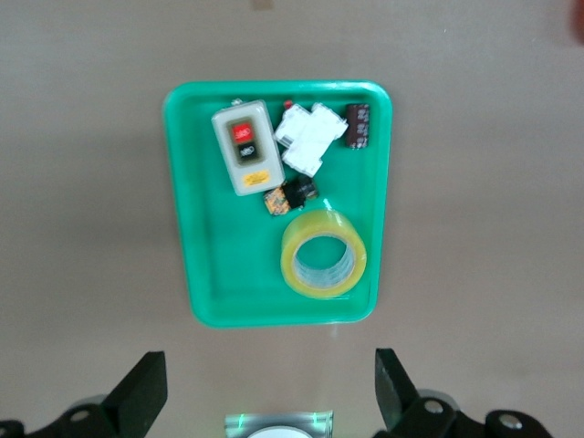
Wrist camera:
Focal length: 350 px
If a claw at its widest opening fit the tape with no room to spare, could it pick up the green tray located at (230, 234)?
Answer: No
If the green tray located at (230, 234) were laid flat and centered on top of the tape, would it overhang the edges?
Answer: Yes
